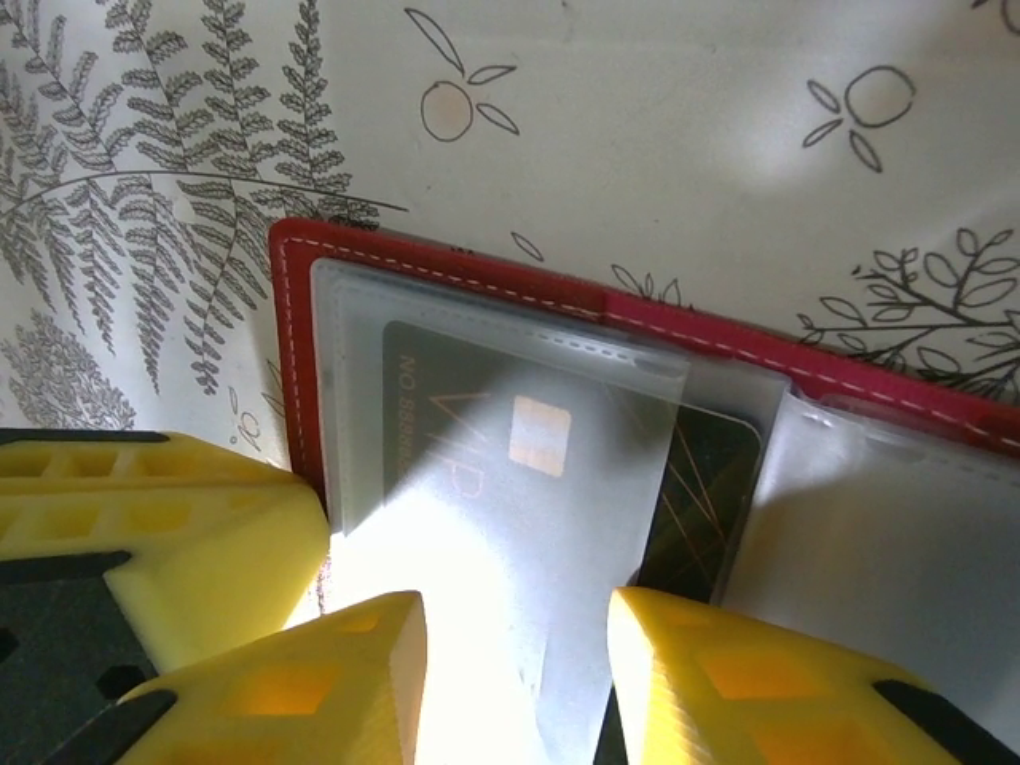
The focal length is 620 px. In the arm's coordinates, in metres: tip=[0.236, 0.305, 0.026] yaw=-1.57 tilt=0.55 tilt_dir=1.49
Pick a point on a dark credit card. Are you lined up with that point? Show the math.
Dark credit card: at (478, 431)
Spot straight below the gripper: (552, 582)
Error right in the image ≈ -0.013 m
Error up in the image ≈ 0.024 m
Image right, in the arm's axes = (cos(yaw), sin(yaw)) = (cos(-1.57), sin(-1.57)) = (0.001, -1.000)
Image up, in the arm's axes = (-sin(yaw), cos(yaw)) = (1.000, 0.001)
Move = error right × image right + error up × image up = -0.013 × (0.001, -1.000) + 0.024 × (1.000, 0.001) = (0.024, 0.013) m
Goal = tip + move = (0.236, 0.305) + (0.024, 0.013) = (0.260, 0.318) m
Distance to move = √(0.024² + 0.013²) = 0.027 m
Lined up (within 0.02 m)? 0.027 ≥ 0.02, so no
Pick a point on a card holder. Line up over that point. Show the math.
Card holder: at (399, 262)
Spot straight below the gripper: (552, 582)
Error right in the image ≈ -0.029 m
Error up in the image ≈ 0.049 m
Image right, in the arm's axes = (cos(yaw), sin(yaw)) = (cos(-1.57), sin(-1.57)) = (0.001, -1.000)
Image up, in the arm's axes = (-sin(yaw), cos(yaw)) = (1.000, 0.001)
Move = error right × image right + error up × image up = -0.029 × (0.001, -1.000) + 0.049 × (1.000, 0.001) = (0.049, 0.029) m
Goal = tip + move = (0.236, 0.305) + (0.049, 0.029) = (0.285, 0.334) m
Distance to move = √(0.049² + 0.029²) = 0.057 m
Lined up before the move (within 0.02 m)? 0.057 ≥ 0.02, so no
